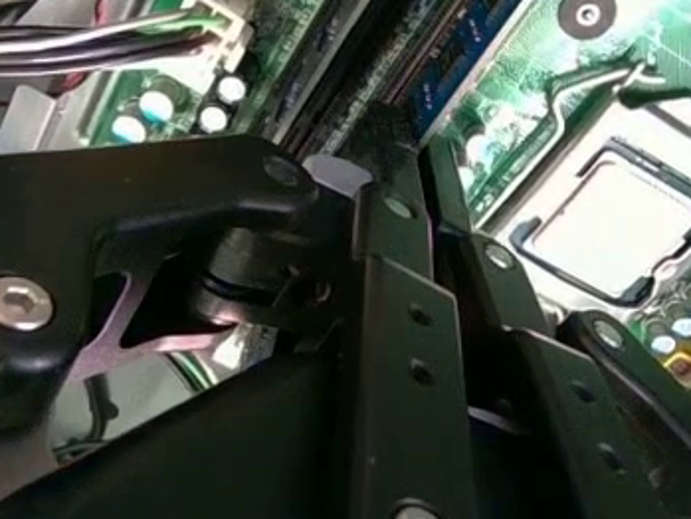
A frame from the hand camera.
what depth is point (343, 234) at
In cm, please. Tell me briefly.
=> Depth: 12.7 centimetres.
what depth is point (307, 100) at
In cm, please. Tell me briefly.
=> Depth: 16.6 centimetres.
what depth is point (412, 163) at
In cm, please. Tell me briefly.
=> Depth: 15.1 centimetres.
